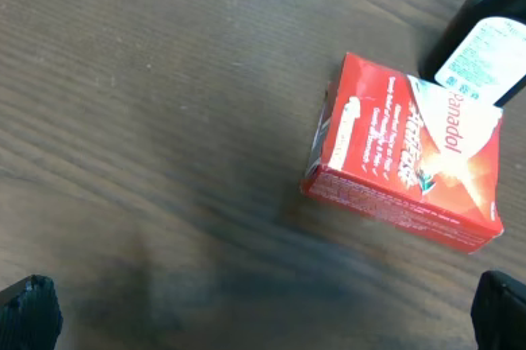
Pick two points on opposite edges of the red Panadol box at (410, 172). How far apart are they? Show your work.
Actual size ≈ 7.2 cm
Endpoints: (392, 224), (441, 88)
Size in pixels = √((441 − 392)² + (224 − 88)²) = 145 px
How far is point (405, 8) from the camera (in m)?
0.30
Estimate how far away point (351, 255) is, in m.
0.20
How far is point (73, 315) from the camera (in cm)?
17.0
